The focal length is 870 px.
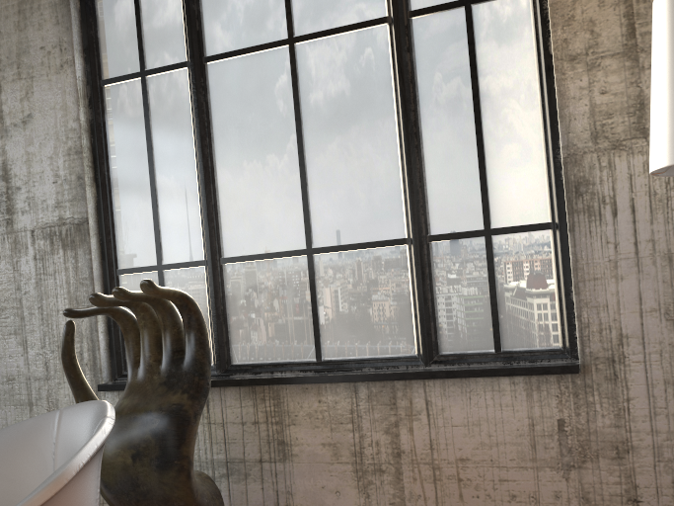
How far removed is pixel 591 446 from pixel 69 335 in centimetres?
236

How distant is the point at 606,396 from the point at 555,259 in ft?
2.04

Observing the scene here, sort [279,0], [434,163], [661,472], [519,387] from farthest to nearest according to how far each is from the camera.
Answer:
1. [279,0]
2. [434,163]
3. [519,387]
4. [661,472]

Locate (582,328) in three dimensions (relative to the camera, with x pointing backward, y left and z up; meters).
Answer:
(-3.68, -1.03, -0.32)

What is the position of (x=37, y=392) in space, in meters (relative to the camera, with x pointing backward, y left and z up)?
(-4.87, 1.69, -0.79)

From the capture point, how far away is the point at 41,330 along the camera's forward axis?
4853 mm

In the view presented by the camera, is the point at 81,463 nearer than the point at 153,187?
Yes

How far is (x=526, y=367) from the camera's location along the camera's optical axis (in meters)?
3.72

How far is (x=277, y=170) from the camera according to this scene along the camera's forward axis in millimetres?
4373

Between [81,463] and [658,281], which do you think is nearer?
[81,463]

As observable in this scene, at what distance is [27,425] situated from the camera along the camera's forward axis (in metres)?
3.47

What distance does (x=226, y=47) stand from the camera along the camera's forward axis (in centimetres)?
449

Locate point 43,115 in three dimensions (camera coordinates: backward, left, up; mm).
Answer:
(-4840, 1620, 760)

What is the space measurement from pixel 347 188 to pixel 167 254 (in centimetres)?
109

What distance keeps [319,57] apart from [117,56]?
121cm

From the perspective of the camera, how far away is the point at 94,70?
4803 mm

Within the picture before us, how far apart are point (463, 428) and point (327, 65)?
1.83 m

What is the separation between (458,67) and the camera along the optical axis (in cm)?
400

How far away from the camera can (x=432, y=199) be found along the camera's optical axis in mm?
4051

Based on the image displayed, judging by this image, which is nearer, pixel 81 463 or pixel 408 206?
pixel 81 463

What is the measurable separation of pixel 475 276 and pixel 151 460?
5.43 feet

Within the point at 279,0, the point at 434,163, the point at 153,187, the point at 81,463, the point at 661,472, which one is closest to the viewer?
the point at 81,463

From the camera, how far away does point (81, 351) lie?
474 cm
